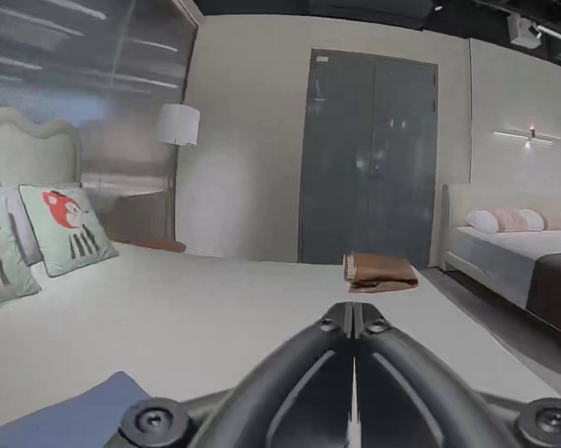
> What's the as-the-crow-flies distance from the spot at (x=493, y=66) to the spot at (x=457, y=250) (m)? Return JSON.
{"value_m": 2.331}
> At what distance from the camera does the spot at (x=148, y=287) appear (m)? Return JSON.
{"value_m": 0.986}
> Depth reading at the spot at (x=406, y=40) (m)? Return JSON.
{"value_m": 2.500}
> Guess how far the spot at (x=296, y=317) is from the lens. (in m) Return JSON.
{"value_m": 0.826}
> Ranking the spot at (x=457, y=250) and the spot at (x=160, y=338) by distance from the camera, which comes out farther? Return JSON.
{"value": "spot at (x=457, y=250)"}
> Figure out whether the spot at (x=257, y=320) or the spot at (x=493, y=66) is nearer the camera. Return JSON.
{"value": "spot at (x=257, y=320)"}
